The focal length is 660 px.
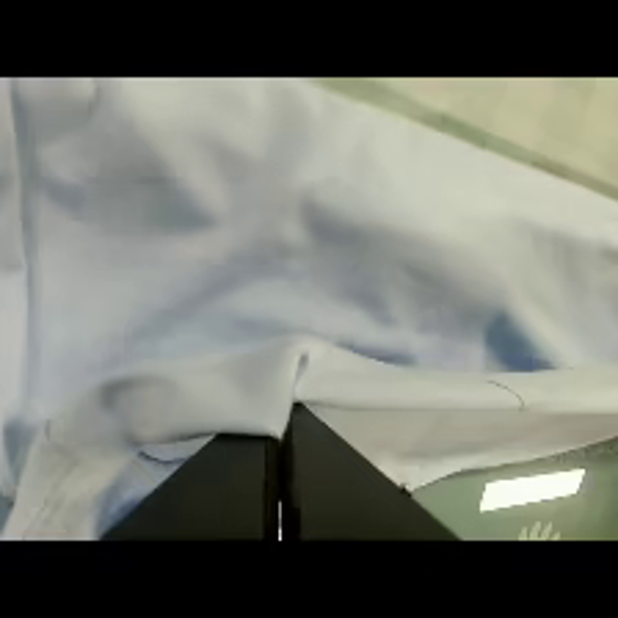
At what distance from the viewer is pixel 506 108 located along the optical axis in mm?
338

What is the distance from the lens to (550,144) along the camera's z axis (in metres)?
0.37

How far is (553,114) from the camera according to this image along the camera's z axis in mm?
363

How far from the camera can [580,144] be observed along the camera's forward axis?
0.39 meters

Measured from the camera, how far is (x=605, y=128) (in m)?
0.40

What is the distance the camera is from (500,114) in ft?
1.10
